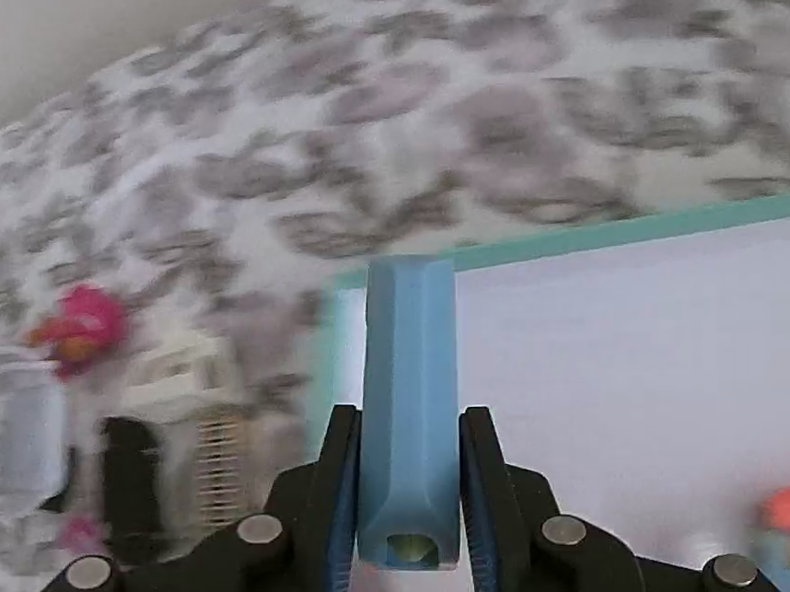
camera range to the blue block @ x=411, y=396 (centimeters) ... 10.9
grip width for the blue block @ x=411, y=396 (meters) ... 0.018
